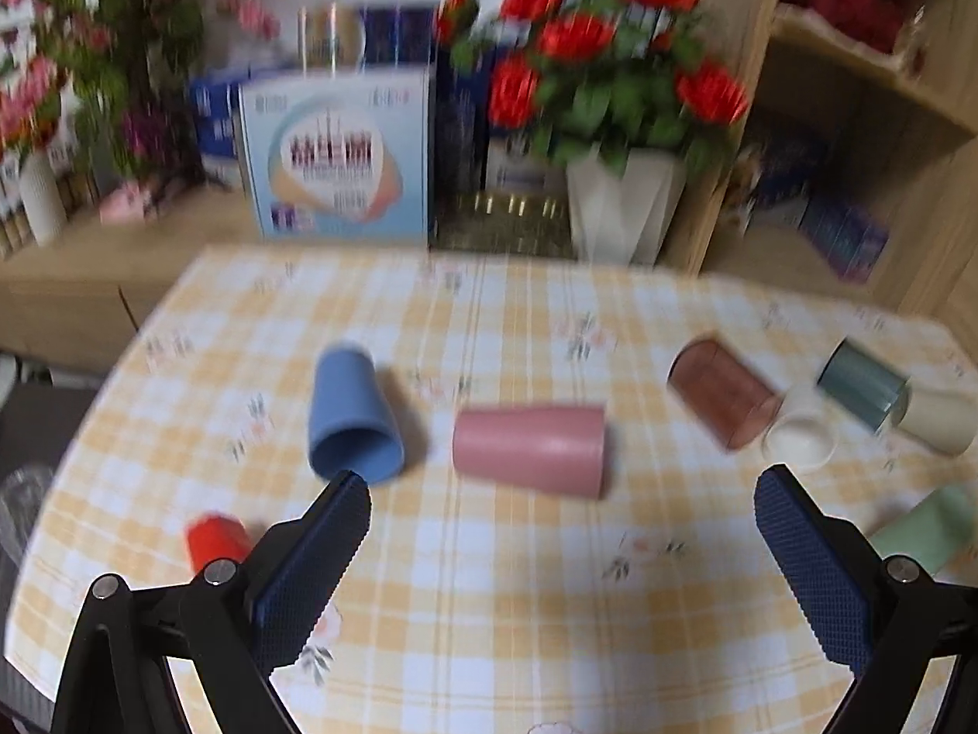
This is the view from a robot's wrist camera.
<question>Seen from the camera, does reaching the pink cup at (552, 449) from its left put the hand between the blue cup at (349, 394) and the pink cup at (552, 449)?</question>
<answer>yes</answer>
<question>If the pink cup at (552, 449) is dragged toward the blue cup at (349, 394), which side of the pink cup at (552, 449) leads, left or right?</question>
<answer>left</answer>
